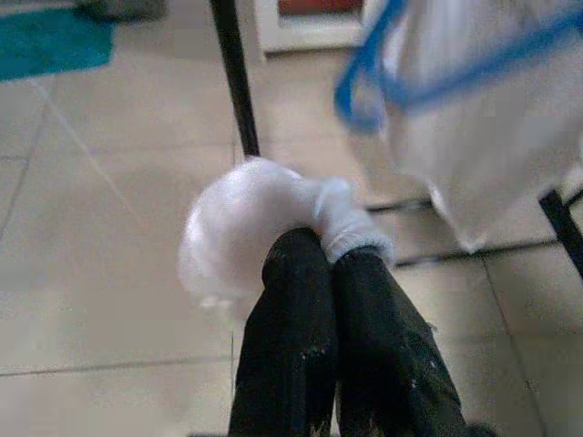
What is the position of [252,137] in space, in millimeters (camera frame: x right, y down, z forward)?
(-56, -110, 504)

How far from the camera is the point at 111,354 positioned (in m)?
0.78

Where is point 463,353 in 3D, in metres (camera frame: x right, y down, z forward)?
(0.359, 0.289, 0.774)

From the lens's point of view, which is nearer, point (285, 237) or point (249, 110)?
point (285, 237)

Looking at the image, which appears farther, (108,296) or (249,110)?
(108,296)

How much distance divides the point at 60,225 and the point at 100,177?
0.15 metres

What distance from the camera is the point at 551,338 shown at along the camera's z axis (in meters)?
0.78

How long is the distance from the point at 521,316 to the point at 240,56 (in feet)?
2.59

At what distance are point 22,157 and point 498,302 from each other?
125.9cm

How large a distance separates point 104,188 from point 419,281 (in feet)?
2.65

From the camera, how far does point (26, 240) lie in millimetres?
887

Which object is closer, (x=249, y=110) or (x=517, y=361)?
(x=249, y=110)

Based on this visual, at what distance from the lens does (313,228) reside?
0.278ft

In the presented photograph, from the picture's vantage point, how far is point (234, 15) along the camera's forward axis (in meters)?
0.36

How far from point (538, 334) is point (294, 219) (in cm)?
90.5

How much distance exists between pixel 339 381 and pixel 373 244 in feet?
0.09

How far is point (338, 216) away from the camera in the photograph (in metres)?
0.08

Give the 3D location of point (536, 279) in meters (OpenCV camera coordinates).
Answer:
(0.548, 0.139, 0.825)

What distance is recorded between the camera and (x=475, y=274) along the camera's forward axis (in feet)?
2.73

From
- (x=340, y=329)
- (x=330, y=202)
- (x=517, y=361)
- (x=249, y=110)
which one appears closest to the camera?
(x=340, y=329)

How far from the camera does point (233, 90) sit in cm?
43.1

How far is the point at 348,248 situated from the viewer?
75 millimetres

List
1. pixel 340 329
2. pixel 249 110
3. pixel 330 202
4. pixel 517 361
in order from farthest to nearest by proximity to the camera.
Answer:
pixel 517 361 > pixel 249 110 > pixel 330 202 > pixel 340 329
